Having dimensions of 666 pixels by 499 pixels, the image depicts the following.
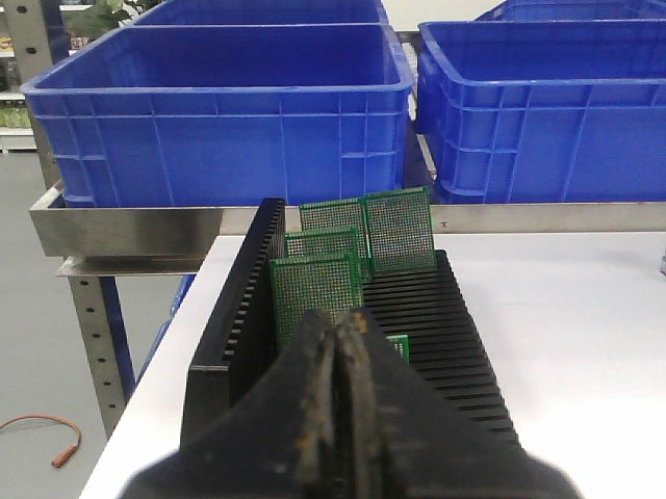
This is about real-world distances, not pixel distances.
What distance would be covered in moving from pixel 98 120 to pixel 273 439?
0.566 m

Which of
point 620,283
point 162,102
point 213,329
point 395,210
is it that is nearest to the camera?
point 213,329

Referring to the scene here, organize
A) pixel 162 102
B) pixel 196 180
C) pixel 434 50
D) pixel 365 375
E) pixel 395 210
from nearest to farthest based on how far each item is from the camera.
pixel 365 375, pixel 395 210, pixel 162 102, pixel 196 180, pixel 434 50

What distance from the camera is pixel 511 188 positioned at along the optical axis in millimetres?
607

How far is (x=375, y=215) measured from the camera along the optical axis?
47.1cm

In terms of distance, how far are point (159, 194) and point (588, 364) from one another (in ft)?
1.569

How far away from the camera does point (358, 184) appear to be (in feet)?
1.978

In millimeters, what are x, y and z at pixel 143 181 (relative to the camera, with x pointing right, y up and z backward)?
(-223, 53, -598)

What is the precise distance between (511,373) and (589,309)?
5.08 inches

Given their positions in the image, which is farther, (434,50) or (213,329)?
(434,50)

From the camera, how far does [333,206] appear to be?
1.544 ft

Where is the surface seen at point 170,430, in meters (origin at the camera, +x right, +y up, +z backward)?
(-0.109, -0.137, -0.343)

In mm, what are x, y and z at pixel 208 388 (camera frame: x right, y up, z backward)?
(-62, -81, -256)

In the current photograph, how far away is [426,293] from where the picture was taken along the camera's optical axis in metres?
0.437

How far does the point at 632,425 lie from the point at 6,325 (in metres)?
1.988

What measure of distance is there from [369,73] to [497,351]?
1.778 feet

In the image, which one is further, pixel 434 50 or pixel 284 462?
pixel 434 50

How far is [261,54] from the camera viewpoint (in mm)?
814

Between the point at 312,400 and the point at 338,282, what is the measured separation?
28.6cm

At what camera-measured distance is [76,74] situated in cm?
64.3

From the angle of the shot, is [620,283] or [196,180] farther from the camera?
[196,180]

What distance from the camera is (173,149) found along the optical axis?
1.888ft

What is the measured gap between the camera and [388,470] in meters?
0.064
